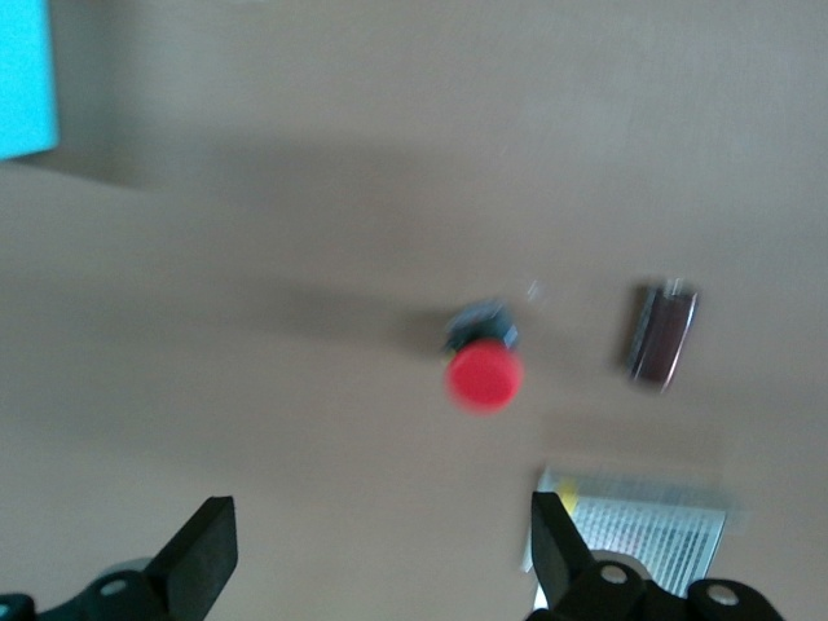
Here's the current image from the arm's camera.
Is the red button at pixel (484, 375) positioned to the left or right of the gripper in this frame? Right, no doubt.
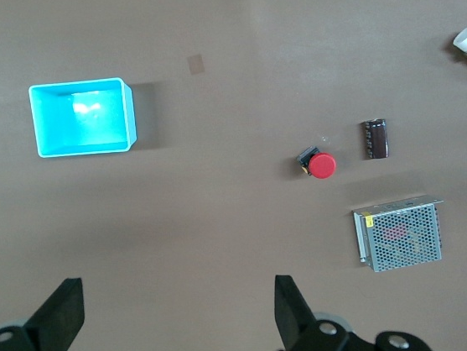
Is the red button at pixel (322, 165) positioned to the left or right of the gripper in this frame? Right, no doubt.
